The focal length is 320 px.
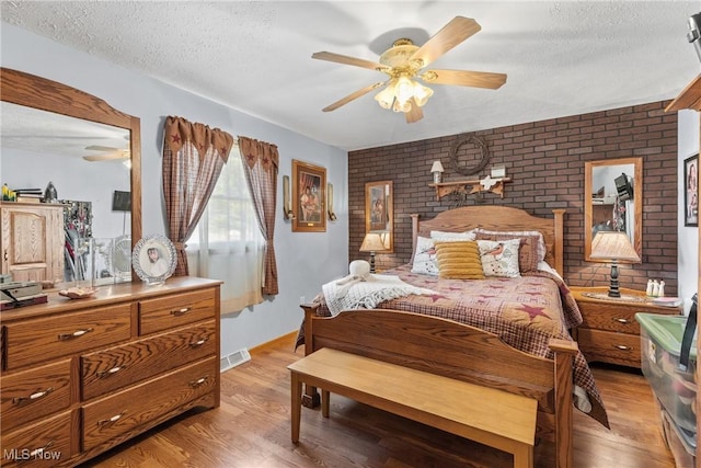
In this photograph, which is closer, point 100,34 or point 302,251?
point 100,34

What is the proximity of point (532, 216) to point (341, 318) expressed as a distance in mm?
2503

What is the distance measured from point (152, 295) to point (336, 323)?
3.70 ft

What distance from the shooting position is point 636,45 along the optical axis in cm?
200

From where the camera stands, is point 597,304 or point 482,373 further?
point 597,304

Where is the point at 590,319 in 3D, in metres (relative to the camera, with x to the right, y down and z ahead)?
(2.07, 0.73, 2.76)

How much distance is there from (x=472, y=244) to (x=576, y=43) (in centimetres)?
162

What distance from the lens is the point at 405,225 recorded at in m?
4.23

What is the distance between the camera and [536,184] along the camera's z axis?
11.2 ft

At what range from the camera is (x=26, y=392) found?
1.43 metres

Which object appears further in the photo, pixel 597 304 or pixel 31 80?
pixel 597 304

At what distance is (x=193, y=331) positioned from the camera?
6.91 ft

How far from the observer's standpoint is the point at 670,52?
2.07 metres

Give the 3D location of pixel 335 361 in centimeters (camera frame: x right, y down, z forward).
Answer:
(-9, 77, 195)

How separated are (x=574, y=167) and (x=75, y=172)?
4176 millimetres

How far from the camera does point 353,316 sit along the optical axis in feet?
6.81

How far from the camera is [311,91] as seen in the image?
2.64 m

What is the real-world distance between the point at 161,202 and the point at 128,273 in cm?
58

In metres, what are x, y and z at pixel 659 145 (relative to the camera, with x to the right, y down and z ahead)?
(2.77, -0.79, 2.87)

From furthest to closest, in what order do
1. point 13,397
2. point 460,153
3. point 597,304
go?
point 460,153 > point 597,304 > point 13,397

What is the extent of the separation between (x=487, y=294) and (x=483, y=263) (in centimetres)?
86

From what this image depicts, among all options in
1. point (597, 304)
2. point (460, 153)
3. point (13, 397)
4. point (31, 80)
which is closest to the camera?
point (13, 397)

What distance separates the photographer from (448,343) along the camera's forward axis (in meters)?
1.75
